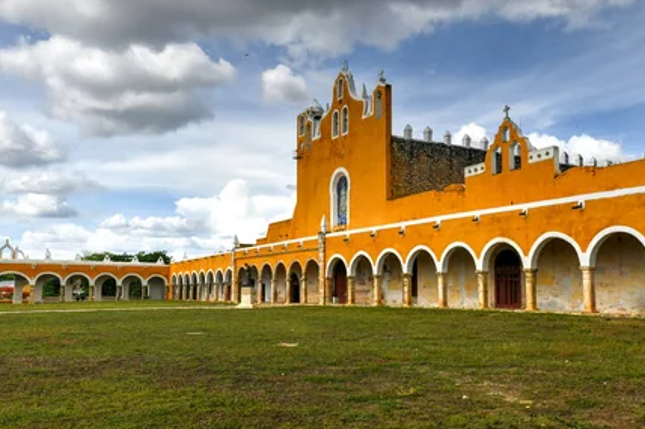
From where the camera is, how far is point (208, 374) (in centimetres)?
726

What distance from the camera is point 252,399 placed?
225 inches

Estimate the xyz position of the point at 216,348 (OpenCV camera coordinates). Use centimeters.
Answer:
(-165, 209, 992)

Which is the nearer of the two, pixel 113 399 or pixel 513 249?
pixel 113 399

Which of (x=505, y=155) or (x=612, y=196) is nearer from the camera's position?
(x=612, y=196)

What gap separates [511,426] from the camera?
4581 mm

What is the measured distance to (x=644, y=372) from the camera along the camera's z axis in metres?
6.78

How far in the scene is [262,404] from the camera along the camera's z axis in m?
5.49

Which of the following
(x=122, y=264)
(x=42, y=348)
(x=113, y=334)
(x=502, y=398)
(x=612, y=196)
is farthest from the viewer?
(x=122, y=264)

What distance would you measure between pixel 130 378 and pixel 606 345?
6867 millimetres

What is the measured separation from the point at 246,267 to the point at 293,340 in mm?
32496

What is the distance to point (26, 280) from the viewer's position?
184 ft

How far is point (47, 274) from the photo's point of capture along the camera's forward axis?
56.2 meters

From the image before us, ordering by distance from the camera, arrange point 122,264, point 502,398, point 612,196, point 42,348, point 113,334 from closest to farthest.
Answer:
point 502,398 < point 42,348 < point 113,334 < point 612,196 < point 122,264

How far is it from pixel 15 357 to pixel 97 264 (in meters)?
51.1

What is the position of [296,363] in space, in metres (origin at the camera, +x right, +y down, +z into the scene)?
(-0.32, 1.88, 7.94)

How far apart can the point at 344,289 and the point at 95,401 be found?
26.2 metres

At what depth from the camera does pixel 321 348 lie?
9593 millimetres

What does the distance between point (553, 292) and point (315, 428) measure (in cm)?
1679

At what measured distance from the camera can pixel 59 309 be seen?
94.2 ft

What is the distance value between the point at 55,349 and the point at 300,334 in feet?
13.9

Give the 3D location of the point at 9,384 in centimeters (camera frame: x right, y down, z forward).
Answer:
(-326, 178, 682)

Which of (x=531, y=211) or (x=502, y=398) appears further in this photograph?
(x=531, y=211)
